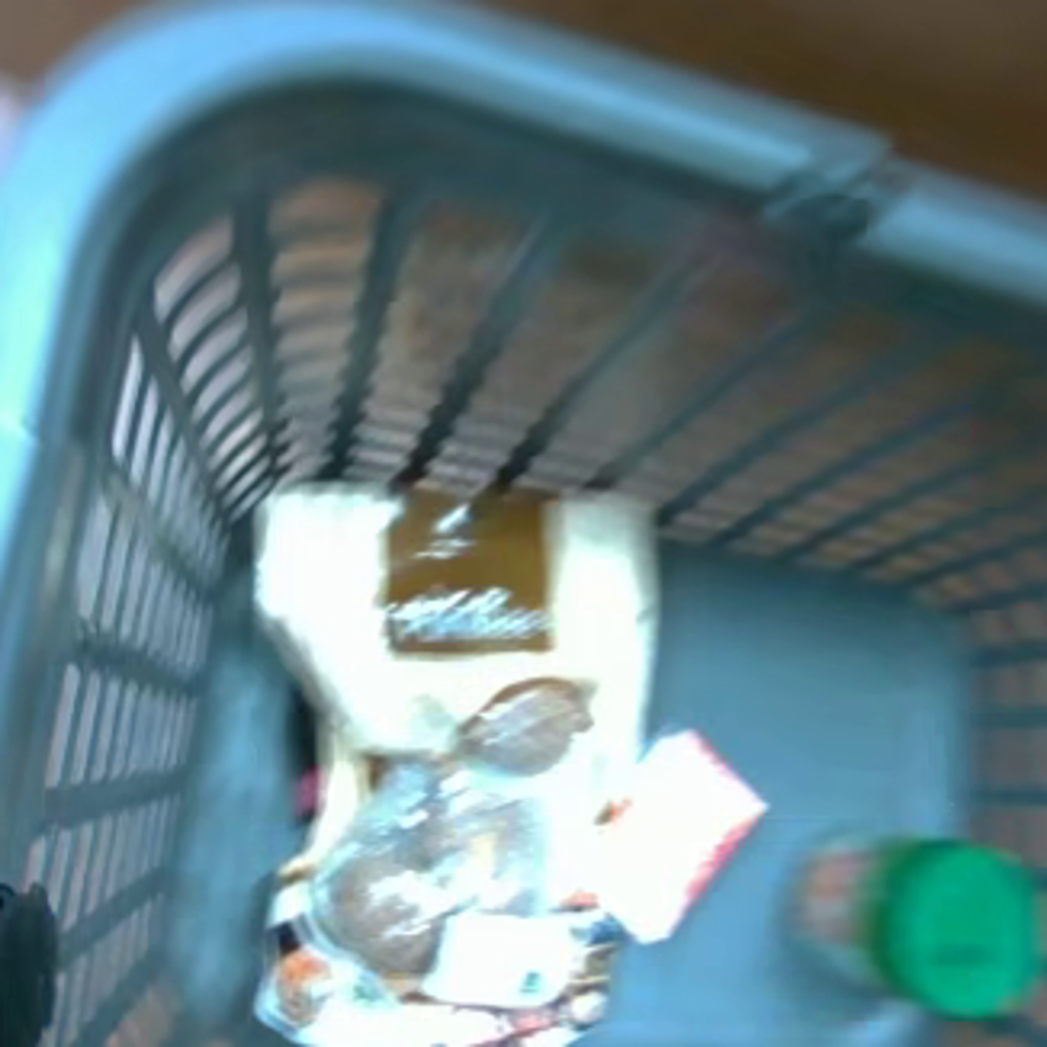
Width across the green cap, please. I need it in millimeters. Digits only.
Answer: 72
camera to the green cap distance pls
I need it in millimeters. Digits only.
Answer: 405
